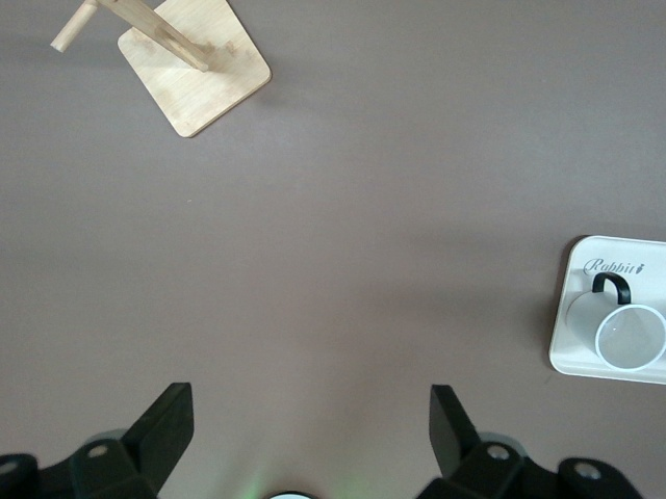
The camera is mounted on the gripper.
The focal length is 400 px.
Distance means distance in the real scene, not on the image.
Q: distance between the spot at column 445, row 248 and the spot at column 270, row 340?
30.9 cm

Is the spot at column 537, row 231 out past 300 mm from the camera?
yes

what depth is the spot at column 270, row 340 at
64.2 cm

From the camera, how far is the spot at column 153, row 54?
55.6 cm

